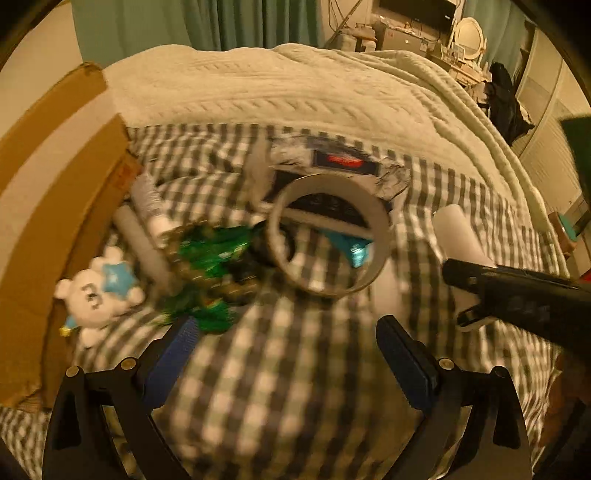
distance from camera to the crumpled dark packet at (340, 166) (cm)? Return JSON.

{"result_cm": 14.8}

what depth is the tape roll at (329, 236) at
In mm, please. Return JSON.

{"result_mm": 176}

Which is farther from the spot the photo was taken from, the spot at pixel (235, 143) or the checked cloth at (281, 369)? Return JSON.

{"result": "spot at pixel (235, 143)"}

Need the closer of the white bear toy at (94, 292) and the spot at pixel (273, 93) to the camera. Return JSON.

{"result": "white bear toy at (94, 292)"}

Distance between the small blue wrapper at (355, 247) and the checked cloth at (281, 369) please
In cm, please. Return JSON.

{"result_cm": 10.9}

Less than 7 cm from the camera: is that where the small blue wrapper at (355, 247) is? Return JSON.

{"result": false}

